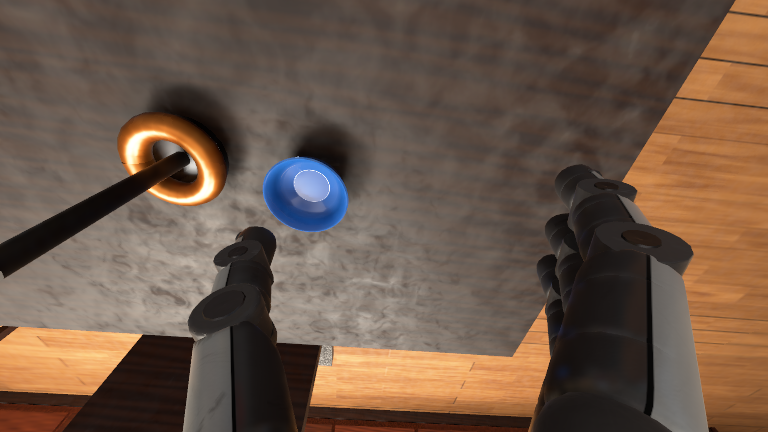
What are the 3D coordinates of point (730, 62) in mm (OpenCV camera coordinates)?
(1220, -540, 957)

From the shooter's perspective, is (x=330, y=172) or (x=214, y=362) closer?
(x=214, y=362)

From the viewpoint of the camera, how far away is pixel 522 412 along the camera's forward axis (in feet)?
7.894

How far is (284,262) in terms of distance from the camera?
0.467 m

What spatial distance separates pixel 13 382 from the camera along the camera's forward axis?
215.2cm

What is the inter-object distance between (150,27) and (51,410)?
351.2 cm

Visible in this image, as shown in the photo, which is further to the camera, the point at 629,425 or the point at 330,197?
the point at 330,197

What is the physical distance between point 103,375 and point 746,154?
407.5 cm

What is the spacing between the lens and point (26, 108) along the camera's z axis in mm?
333

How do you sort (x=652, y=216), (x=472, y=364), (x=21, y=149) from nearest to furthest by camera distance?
1. (x=21, y=149)
2. (x=652, y=216)
3. (x=472, y=364)

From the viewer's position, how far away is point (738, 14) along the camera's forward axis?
2.901 feet

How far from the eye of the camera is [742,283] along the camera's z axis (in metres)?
1.541

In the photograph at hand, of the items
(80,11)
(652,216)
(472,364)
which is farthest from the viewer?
(472,364)

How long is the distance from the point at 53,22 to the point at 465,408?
2.999m

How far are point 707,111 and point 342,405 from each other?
9.508 feet

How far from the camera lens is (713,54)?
944 millimetres

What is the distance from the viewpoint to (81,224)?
0.227 meters

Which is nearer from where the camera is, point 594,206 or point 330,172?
point 594,206

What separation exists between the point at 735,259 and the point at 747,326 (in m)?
0.736

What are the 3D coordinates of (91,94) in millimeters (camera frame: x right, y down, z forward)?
(-349, -145, 325)

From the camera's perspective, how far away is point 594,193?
0.289 ft

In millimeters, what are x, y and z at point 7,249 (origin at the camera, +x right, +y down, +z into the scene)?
(-257, 23, 185)

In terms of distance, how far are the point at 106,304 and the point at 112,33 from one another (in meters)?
0.500
